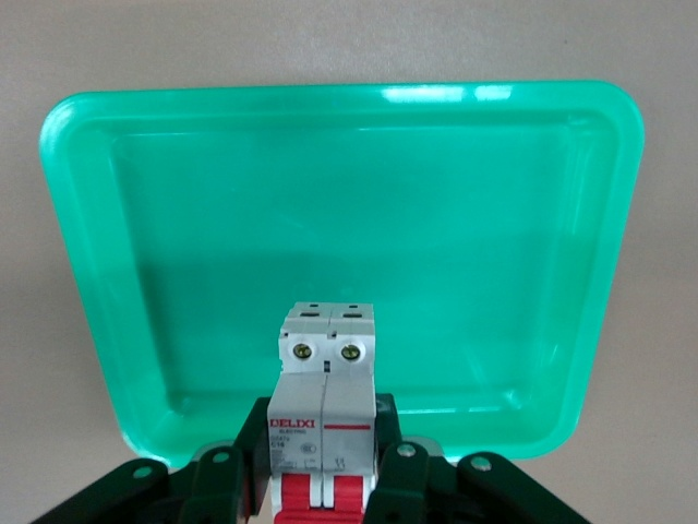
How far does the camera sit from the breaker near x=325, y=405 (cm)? 14.2
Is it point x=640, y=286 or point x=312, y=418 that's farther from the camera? point x=640, y=286
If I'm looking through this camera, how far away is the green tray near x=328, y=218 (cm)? 27.3
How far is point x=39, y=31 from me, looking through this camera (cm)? 23.1
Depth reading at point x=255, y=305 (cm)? 29.6
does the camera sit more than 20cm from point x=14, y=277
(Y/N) Y.
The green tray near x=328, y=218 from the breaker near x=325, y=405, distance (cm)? 15.2
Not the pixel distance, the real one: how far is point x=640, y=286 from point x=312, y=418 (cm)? 26.8
